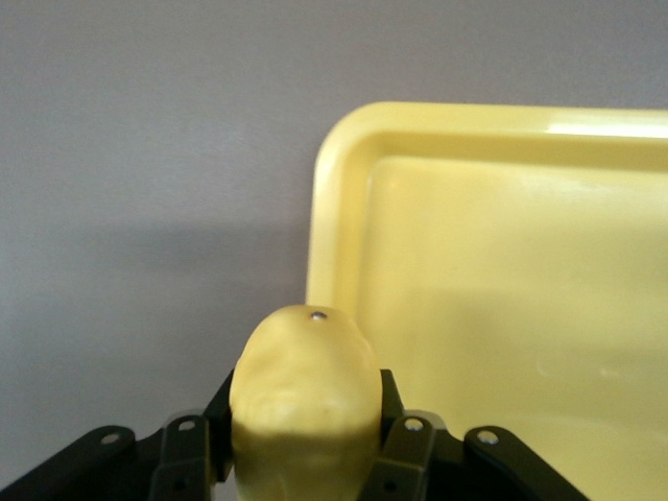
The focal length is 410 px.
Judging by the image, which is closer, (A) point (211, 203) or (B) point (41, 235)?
(A) point (211, 203)

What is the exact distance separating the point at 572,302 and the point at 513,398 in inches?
2.61

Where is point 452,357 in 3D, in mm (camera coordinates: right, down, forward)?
(70, 62, 243)

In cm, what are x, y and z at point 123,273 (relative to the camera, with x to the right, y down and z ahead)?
(-15.6, 1.4, 29.3)

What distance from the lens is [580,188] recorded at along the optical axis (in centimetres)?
21.8

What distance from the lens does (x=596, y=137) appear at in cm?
19.9

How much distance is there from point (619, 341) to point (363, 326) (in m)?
0.145

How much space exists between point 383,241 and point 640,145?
14.0 cm

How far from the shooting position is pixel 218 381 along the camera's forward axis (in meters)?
0.287

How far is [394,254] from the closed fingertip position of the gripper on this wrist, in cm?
11.1

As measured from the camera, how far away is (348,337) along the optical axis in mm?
127

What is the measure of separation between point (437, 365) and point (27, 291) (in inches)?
12.45

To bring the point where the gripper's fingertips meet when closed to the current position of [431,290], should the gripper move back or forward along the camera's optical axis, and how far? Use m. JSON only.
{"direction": "forward", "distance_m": 0.076}

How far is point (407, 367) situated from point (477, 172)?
4.87 inches

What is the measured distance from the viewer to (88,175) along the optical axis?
289 mm

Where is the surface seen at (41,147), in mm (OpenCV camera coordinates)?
(-218, -79, 295)

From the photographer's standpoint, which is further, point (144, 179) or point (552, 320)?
point (144, 179)

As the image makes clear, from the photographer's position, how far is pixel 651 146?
0.202 m

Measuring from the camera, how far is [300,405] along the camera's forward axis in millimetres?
109

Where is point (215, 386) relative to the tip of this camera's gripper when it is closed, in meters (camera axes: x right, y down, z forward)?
(-0.077, 0.032, 0.125)

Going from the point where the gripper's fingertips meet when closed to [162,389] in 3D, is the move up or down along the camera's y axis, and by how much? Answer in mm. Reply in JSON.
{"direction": "down", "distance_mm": 38}

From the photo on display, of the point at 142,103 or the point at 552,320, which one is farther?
the point at 142,103

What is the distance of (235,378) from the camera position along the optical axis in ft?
0.412

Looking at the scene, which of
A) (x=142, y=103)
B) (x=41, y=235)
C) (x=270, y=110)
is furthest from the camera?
(x=41, y=235)

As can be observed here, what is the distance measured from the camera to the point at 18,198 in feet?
1.006

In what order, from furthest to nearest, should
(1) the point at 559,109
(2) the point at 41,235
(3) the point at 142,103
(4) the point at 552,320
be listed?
1. (2) the point at 41,235
2. (3) the point at 142,103
3. (4) the point at 552,320
4. (1) the point at 559,109

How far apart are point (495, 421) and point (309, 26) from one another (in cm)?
26.1
